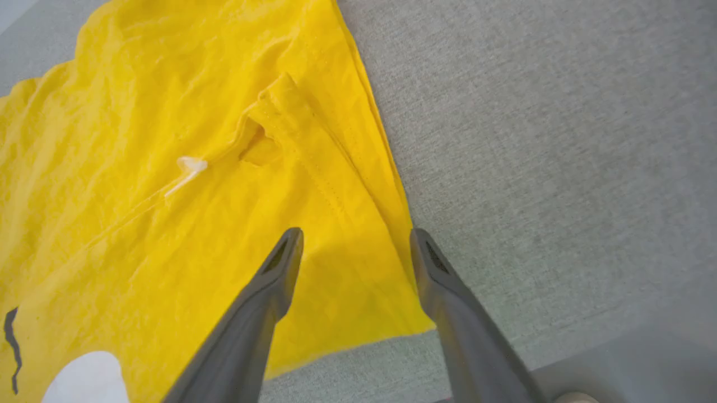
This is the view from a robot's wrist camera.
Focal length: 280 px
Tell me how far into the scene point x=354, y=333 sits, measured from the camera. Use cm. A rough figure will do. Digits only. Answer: 12
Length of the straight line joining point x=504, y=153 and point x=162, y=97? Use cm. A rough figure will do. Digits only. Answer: 17
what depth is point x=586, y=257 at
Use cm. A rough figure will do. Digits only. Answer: 11
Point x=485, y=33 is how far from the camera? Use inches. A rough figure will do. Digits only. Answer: 5
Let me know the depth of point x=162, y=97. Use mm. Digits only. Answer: 144
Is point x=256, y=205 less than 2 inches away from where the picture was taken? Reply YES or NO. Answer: NO
